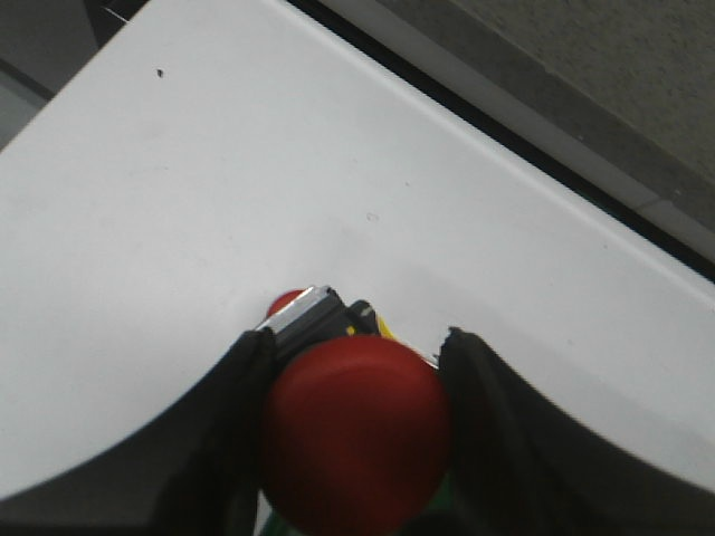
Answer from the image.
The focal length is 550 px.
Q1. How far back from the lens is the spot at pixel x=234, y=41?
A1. The spot at pixel x=234, y=41 sits about 428 mm away.

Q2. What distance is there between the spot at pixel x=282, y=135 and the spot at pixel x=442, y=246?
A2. Around 149 mm.

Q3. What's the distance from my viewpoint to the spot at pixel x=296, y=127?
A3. That's 420 mm.

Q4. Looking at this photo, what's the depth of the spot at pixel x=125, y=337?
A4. I'd estimate 353 mm.

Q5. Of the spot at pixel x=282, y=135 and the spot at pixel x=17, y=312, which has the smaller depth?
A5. It's the spot at pixel x=17, y=312.

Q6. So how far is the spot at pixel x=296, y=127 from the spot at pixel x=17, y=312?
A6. Somewhere around 224 mm.

